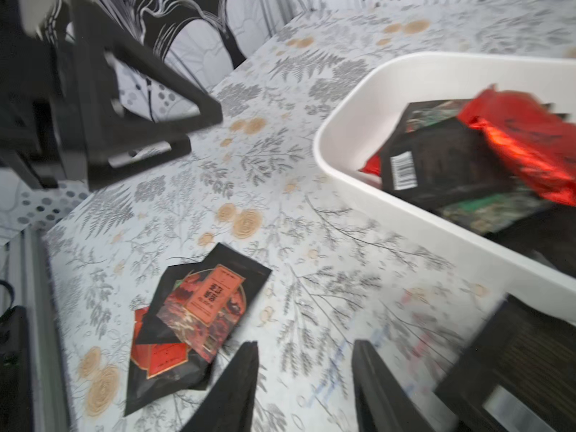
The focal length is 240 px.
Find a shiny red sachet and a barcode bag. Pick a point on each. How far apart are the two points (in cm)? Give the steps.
Shiny red sachet: pixel (559, 158), depth ≈ 14.6 cm
Barcode bag: pixel (535, 377), depth ≈ 13.8 cm
Difference in the image plane ≈ 12.0 cm
Depth difference = 14.6 - 13.8 = 0.8 cm
Distance = sqrt(difference in the image plane^2 + depth difference^2) = sqrt(12.0^2 + 0.8^2) = 12.0 cm
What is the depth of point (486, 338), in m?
0.16
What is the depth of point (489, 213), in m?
0.17
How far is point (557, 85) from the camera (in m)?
0.19
